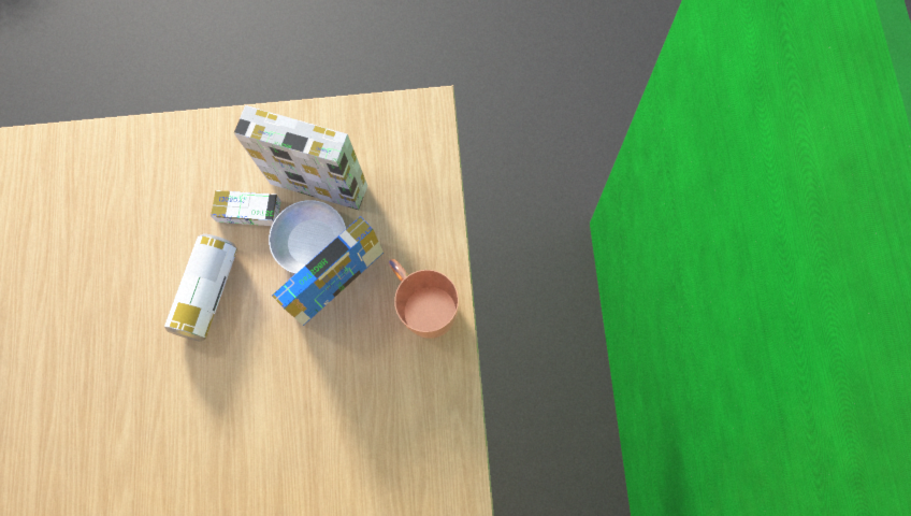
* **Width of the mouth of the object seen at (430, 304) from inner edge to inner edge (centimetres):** 7.7
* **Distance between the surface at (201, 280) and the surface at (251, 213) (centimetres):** 11.4
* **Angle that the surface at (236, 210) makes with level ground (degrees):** 0
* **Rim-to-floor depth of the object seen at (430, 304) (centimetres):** 6.6
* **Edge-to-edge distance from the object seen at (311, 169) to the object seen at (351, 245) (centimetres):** 4.9
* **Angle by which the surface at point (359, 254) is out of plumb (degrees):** 0
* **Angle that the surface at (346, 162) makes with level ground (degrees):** 90
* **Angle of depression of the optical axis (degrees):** 74
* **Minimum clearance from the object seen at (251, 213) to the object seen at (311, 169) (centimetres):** 1.8
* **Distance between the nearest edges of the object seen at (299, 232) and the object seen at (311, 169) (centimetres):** 1.1
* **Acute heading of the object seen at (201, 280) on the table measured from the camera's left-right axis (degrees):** 75
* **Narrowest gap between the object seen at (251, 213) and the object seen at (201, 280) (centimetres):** 3.0
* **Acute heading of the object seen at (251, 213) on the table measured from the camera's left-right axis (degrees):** 5
